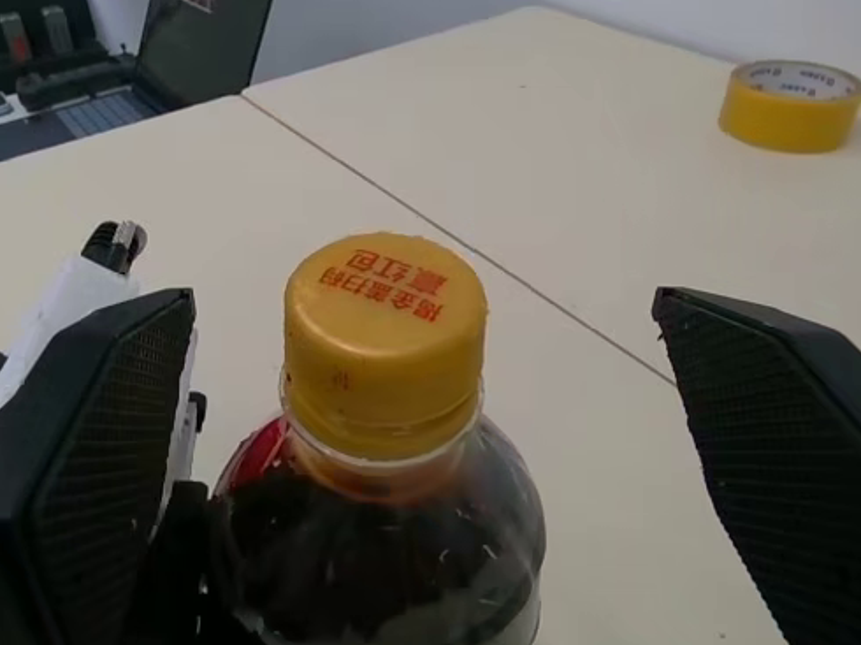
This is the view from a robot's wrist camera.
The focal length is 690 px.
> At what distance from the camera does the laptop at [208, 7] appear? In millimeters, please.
945
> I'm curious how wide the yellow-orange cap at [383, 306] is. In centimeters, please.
2.5
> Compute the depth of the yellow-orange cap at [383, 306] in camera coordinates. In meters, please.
0.087
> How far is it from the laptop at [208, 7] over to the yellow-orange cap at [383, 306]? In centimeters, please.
94.3
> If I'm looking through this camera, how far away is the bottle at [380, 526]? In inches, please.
3.9
